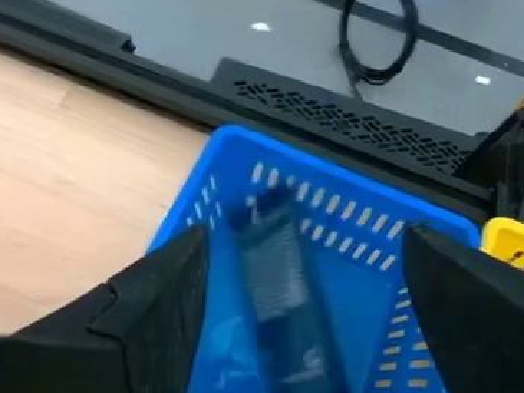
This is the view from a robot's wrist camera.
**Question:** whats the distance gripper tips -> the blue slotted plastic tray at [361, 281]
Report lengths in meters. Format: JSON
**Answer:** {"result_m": 0.113}

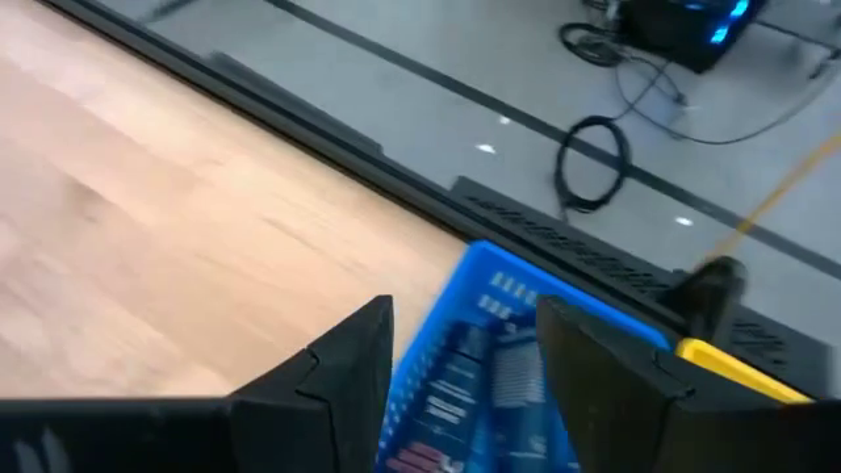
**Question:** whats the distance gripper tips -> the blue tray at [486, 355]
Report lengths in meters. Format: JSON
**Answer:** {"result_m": 0.140}

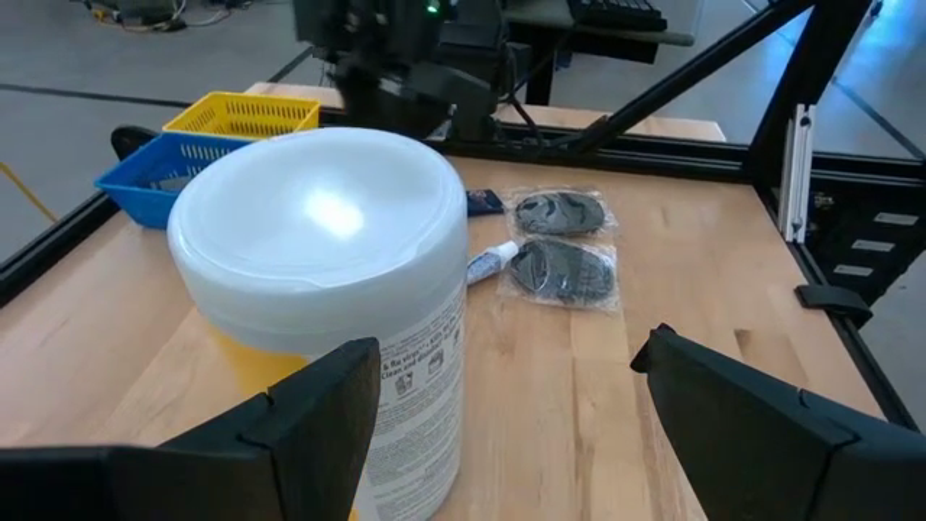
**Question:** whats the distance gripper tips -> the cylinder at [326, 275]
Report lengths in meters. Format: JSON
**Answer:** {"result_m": 0.063}

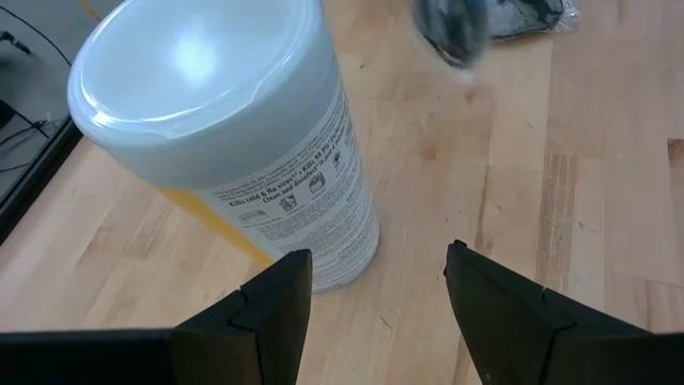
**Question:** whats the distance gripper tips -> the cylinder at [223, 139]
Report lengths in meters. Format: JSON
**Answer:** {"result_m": 0.065}

